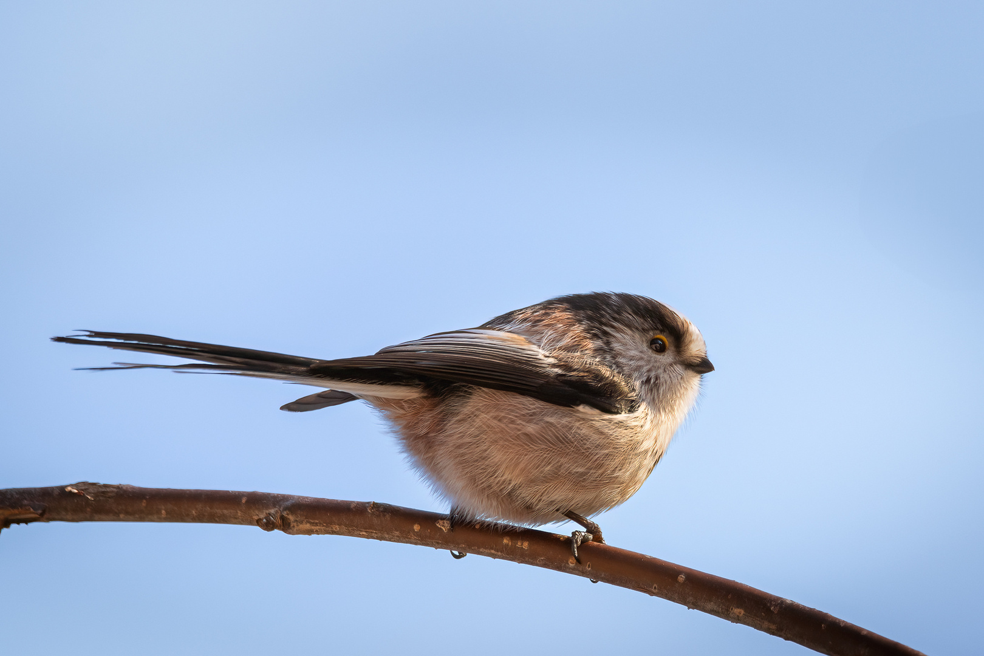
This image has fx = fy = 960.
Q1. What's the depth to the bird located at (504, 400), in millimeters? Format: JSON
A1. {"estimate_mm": 198}

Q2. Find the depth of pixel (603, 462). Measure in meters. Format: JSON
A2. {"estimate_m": 0.196}

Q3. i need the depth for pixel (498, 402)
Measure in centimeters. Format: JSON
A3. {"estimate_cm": 19.8}

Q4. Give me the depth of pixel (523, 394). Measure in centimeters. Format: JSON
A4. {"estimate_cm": 19.7}

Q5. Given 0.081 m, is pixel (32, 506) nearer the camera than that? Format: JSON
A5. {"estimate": false}

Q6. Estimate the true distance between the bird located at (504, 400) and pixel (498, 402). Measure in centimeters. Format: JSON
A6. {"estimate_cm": 0.1}

